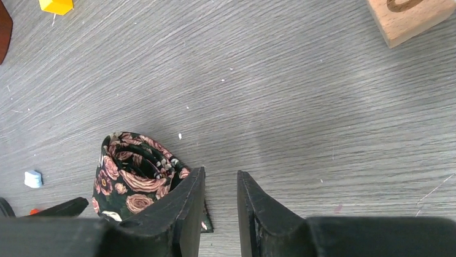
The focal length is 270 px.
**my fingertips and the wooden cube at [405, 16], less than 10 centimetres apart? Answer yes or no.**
No

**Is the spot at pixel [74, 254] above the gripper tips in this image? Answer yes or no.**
No

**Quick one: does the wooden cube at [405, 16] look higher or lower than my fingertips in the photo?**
Higher

